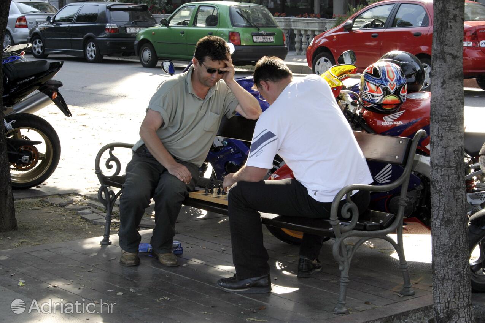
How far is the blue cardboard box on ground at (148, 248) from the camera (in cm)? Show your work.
Opposite edges: (138, 248), (183, 248)
Actual span ≈ 31.1 cm
Apparent span = 183 - 138 = 45 px
Focal length ≈ 680 px
Depth = focal length × actual span / apparent span = 680 × 31.1 / 45 = 470.0 cm
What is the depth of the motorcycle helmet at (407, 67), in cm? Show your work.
Opposite edges: (385, 53), (420, 90)
Actual span ≈ 36.3 cm
Apparent span = √((420 - 385)² + (90 - 53)²) = 51 px
Depth = focal length × actual span / apparent span = 680 × 36.3 / 51 = 484.0 cm
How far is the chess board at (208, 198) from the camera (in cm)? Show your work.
Opposite edges: (189, 193), (227, 201)
Actual span ≈ 26.5 cm
Apparent span = √((227 - 189)² + (201 - 193)²) = 39 px
Depth = focal length × actual span / apparent span = 680 × 26.5 / 39 = 462.1 cm
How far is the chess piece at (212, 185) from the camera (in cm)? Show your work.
Opposite edges: (212, 176), (212, 194)
Actual span ≈ 13.0 cm
Apparent span = 194 - 176 = 18 px
Depth = focal length × actual span / apparent span = 680 × 13.0 / 18 = 491.1 cm
